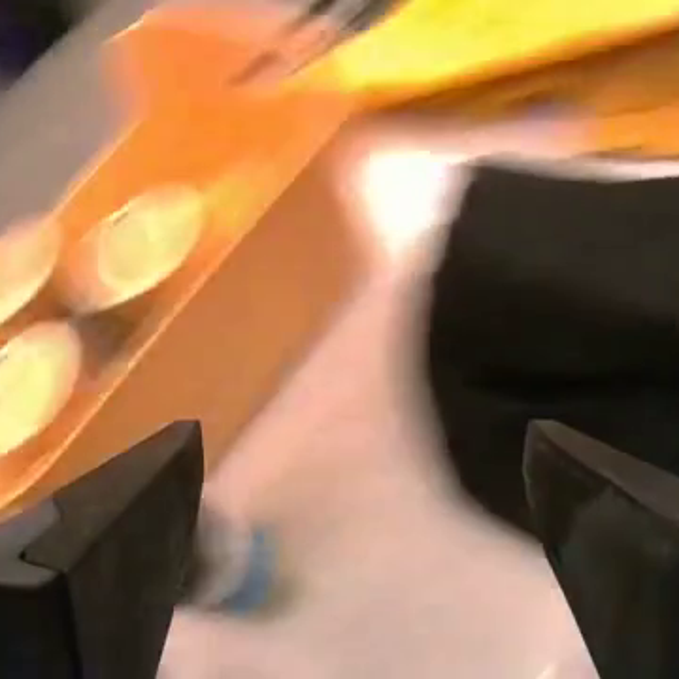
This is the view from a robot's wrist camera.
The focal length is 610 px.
[request] Pushing the tan tops at (25, 391) leftward: does that bring it nearer the image centre?
[reply] no
[request] The black cloth at (649, 359) would end up on which side, left or right, if the picture were turned through 180°?
[reply] left
[request] After mirroring the image top-to-bottom, on which side of the gripper, left or right, would the tan tops at (25, 391) sit?
[reply] left
